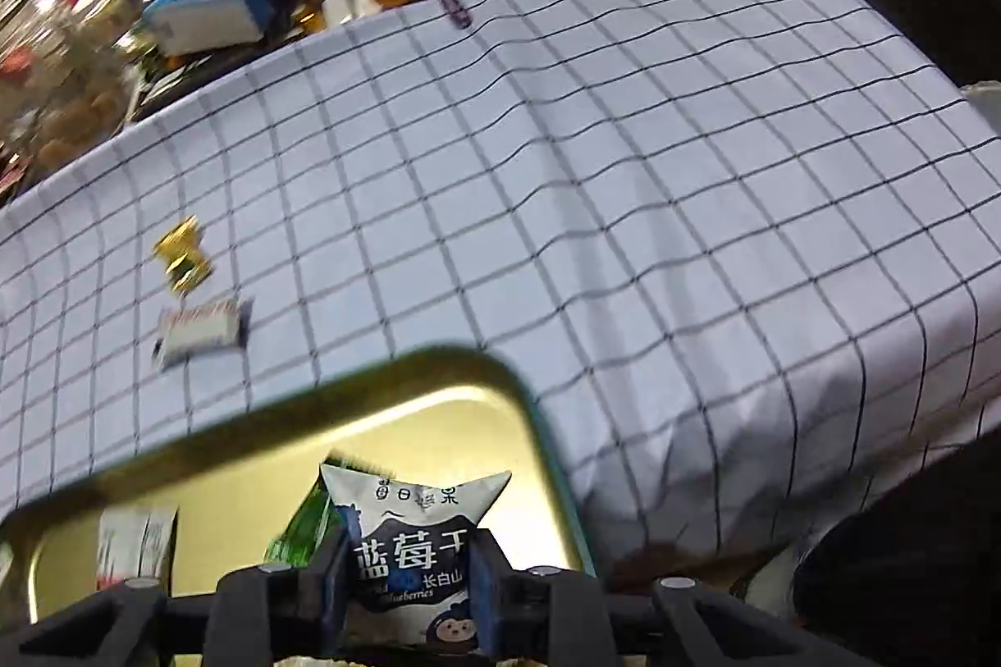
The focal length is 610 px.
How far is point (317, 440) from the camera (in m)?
0.272
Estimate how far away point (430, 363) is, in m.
0.250
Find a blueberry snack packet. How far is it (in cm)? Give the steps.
Location: (410, 535)
Edge pixels: (408, 646), (415, 484)
Apparent span = √((415 − 408)² + (646 − 484)²) = 162 px
Physical span ≈ 3.6 cm
Distance from the camera = focal length × physical span ÷ apparent span = 610 × 3.6 ÷ 162 = 13.6 cm
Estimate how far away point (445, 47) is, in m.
0.377
